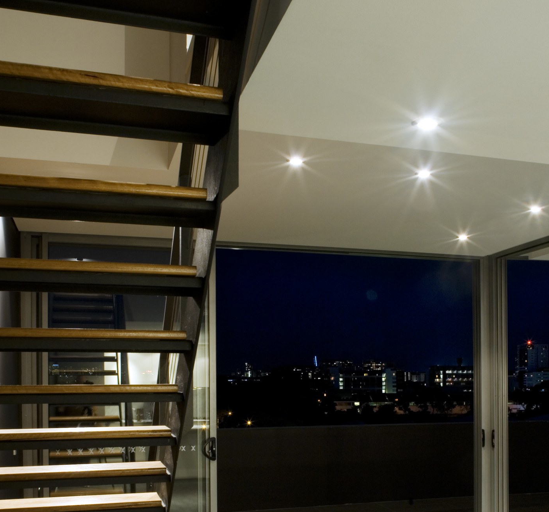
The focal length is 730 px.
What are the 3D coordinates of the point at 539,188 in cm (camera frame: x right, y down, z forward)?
(154, -39, 419)

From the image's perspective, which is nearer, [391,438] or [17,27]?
[17,27]

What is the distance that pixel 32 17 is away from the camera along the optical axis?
4.78m

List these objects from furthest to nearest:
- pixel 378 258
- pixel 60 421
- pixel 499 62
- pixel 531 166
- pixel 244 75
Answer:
pixel 378 258 > pixel 60 421 > pixel 531 166 > pixel 499 62 > pixel 244 75

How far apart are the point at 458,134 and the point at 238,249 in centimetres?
388

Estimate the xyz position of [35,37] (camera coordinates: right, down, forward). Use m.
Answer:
(-1.47, -1.34, 4.73)

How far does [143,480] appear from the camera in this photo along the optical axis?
9.47 ft

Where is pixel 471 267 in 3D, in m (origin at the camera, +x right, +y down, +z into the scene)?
(1.81, 0.11, 6.61)

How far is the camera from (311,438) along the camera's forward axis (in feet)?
26.3

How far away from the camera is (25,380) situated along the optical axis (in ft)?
18.5

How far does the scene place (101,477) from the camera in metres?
2.71

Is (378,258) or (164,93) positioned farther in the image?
(378,258)

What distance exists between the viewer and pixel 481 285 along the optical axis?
642cm

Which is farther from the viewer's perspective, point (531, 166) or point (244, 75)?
point (531, 166)

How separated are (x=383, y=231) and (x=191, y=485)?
8.02 ft

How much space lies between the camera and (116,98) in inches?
64.0

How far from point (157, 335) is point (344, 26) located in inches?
40.8

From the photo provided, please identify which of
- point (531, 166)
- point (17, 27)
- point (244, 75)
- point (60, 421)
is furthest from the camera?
point (60, 421)

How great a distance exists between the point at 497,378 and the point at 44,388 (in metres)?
4.83

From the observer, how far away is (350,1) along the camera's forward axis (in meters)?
1.87

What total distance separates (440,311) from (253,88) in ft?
26.7

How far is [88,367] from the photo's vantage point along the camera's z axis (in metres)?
6.02

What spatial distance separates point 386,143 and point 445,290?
25.0 ft
